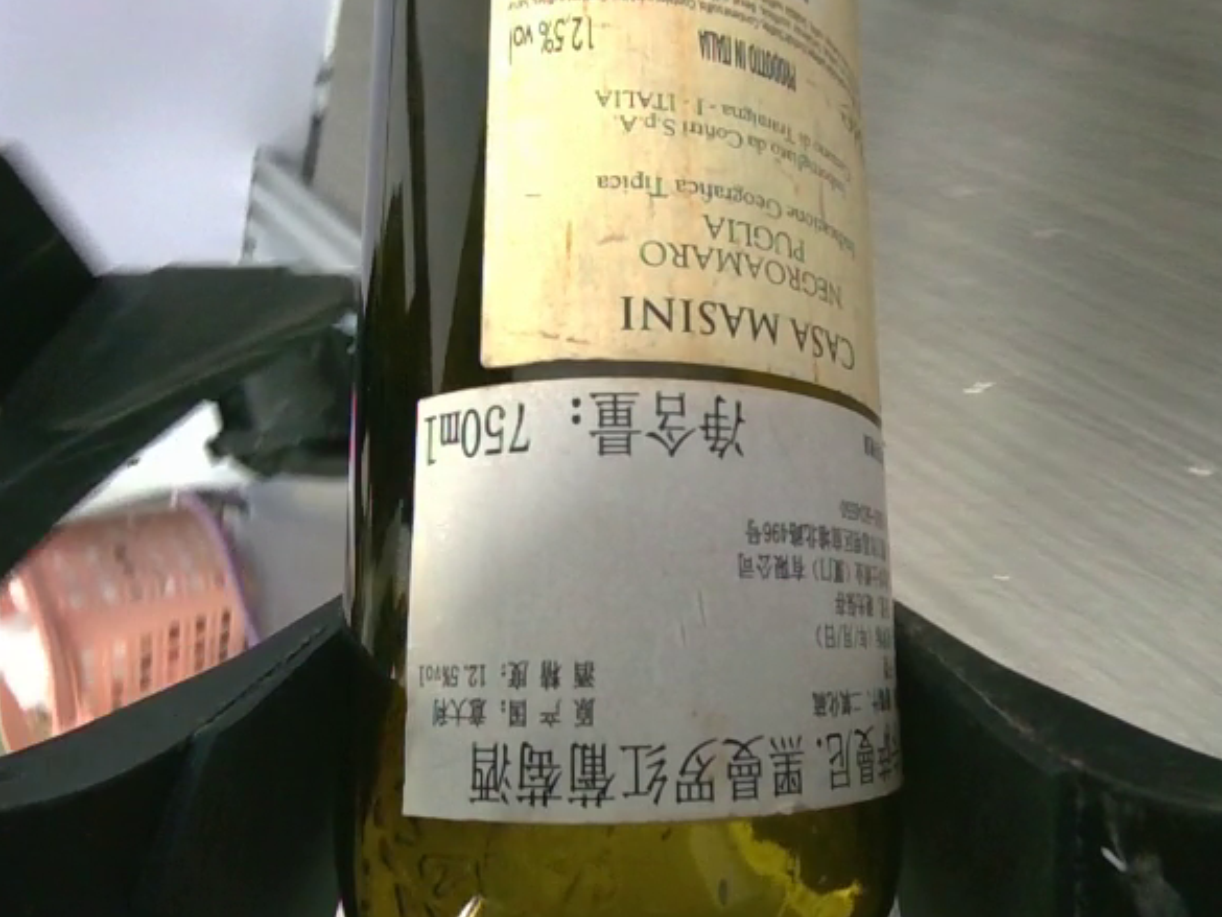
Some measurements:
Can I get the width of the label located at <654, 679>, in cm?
5.6
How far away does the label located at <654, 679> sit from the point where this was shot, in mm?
92
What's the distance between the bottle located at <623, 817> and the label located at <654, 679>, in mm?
14
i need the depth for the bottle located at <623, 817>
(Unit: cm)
9.0
